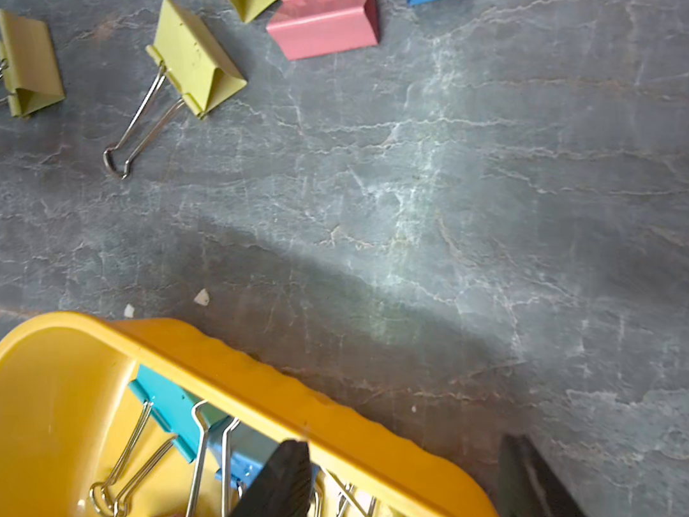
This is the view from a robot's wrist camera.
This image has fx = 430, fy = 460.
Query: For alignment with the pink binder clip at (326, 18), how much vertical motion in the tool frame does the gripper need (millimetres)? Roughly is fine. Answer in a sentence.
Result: Shift 77mm up to line up.
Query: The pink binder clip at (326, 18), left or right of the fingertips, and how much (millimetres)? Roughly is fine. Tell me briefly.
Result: About 36mm to the left, I think.
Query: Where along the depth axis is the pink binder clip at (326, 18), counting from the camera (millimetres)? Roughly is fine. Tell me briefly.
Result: Somewhere near 208mm.
